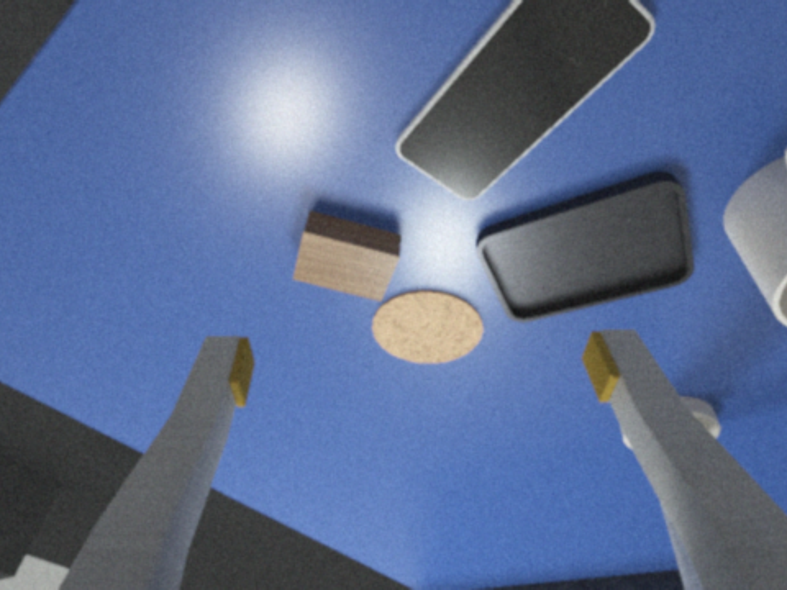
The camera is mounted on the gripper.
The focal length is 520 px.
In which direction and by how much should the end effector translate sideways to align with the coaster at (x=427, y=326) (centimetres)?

Right: 4.2 centimetres.

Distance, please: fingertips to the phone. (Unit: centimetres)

Approximately 23.3 centimetres.

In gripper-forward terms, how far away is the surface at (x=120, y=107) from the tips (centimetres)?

Approximately 25.4 centimetres.

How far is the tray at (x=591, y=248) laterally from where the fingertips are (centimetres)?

Right: 15.6 centimetres.

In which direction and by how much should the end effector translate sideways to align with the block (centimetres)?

Left: 2.8 centimetres.

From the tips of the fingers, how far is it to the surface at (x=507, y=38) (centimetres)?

Approximately 22.8 centimetres.

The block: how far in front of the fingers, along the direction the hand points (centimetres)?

Approximately 22.2 centimetres.

